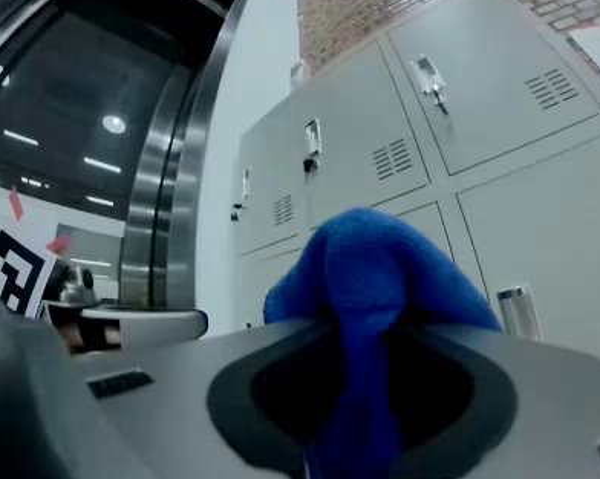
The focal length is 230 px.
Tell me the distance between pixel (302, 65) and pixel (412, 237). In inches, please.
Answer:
about 31 in
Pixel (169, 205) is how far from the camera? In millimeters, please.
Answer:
about 818 mm
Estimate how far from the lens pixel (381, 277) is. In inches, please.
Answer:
about 3 in
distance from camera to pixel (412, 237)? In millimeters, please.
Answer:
about 88 mm
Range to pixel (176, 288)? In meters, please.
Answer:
about 0.60 m
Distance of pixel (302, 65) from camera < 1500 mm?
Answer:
yes
